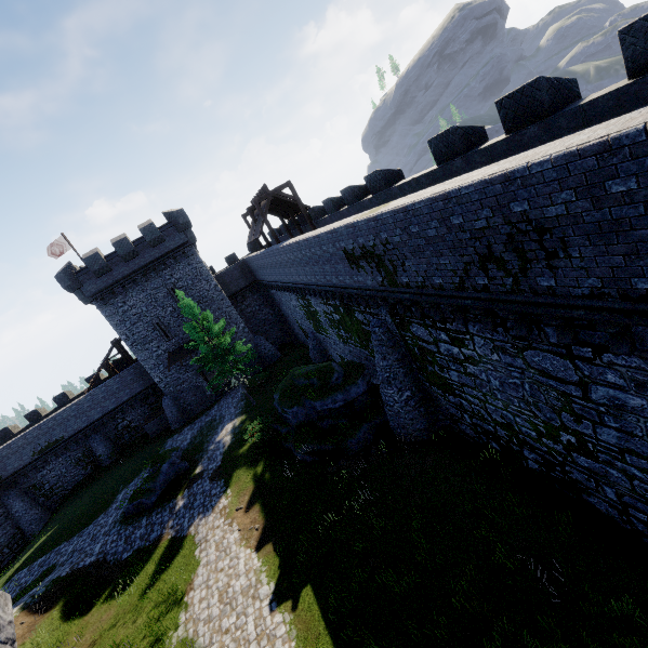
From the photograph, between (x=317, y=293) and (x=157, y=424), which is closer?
(x=317, y=293)

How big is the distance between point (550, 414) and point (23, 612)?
24.7 metres

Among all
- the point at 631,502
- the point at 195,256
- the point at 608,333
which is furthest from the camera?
the point at 195,256

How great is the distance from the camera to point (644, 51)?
6.74 m

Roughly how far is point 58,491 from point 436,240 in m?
42.9

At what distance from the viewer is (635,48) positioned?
6809mm

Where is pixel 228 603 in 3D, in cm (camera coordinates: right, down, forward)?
(-370, 1079, 1346)

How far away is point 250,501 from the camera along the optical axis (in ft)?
60.3

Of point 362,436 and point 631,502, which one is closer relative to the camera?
point 631,502

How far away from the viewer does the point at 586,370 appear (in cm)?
745

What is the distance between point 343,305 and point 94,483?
98.6 feet

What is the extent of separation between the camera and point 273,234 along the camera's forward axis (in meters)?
24.0

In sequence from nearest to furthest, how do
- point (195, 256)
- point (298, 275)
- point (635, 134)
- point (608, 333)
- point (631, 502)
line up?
1. point (635, 134)
2. point (608, 333)
3. point (631, 502)
4. point (298, 275)
5. point (195, 256)

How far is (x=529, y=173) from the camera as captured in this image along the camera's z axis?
215 inches

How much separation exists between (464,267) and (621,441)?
202 inches

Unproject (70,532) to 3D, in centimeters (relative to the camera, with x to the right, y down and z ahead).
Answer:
(-1831, 1505, 2485)

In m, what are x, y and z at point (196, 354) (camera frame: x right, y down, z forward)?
(-12.43, 2.91, 33.44)

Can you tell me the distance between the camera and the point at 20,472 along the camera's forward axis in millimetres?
32246

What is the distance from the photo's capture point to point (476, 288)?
8.07 m

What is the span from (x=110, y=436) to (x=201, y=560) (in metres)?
24.6

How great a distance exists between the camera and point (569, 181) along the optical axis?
5.04m

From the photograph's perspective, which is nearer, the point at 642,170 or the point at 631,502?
the point at 642,170

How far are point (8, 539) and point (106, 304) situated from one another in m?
23.7
